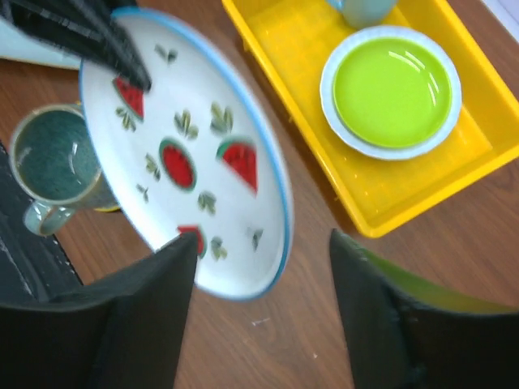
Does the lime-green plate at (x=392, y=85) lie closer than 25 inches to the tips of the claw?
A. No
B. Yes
B

